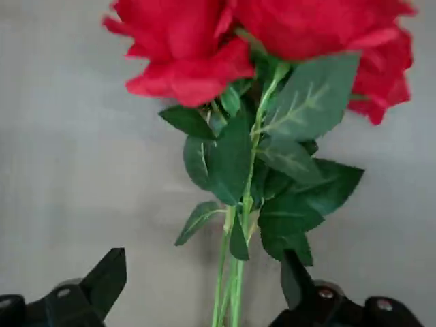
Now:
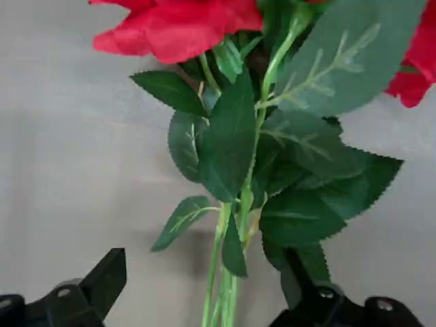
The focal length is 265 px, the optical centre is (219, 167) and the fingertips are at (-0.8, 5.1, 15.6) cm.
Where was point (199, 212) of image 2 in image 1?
[210, 214]
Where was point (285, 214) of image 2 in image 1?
[278, 214]
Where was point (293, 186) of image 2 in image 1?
[284, 191]
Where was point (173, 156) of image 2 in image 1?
[187, 169]
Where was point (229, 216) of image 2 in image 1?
[234, 217]
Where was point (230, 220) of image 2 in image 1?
[235, 220]
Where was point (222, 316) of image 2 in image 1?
[231, 301]
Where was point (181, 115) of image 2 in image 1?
[194, 138]
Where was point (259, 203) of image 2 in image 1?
[257, 205]
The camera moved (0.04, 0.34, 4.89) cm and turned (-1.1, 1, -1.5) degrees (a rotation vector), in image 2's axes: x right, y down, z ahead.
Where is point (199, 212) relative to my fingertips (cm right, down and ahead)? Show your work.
Match in image 1: (210, 214)
Lens distortion: small
Corrected for the turn = (210, 214) rotated by (1.1, -1, 1.5) degrees = (204, 208)
Shift in x = 204 - 199 = 5 px, too small to triangulate
Estimated depth ≈ 17.7 cm
Right of the camera = (x - centre x) × depth / focal length = (199 - 219) × 17.7 / 265 = -1.3 cm
Down from the camera = (y - centre y) × depth / focal length = (212 - 167) × 17.7 / 265 = 3.0 cm
Offset = (right, down, depth) - fingertips = (-1.3, 3.0, 17.7) - (-0.8, 5.1, 15.6) = (-0.5, -2.1, 2.1) cm
Between the fingers? no
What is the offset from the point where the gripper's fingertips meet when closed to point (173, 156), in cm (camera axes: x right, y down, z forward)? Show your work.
Match in image 1: (187, 169)
Lens distortion: small, but the shift is too small to rely on once the turn is undone
Estimated depth ≈ 17.1 cm
Right of the camera = (x - centre x) × depth / focal length = (173 - 219) × 17.1 / 265 = -3.0 cm
Down from the camera = (y - centre y) × depth / focal length = (156 - 167) × 17.1 / 265 = -0.7 cm
Offset = (right, down, depth) - fingertips = (-3.0, -0.7, 17.1) - (-0.8, 5.1, 15.6) = (-2.2, -5.8, 1.5) cm
Between the fingers? no
